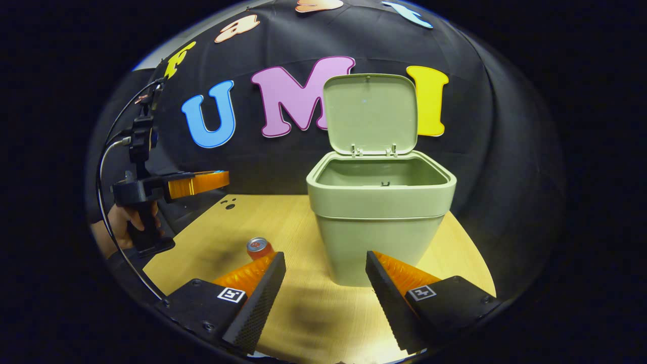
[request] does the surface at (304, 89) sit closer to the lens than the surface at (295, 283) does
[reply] No.
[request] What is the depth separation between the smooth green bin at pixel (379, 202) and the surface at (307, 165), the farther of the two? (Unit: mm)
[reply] 450mm.
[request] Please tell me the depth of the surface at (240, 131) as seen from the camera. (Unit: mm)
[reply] 544mm.
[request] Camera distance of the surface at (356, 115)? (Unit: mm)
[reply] 299mm.
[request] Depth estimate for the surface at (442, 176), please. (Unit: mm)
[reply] 183mm.
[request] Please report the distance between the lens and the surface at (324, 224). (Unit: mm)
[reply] 217mm.
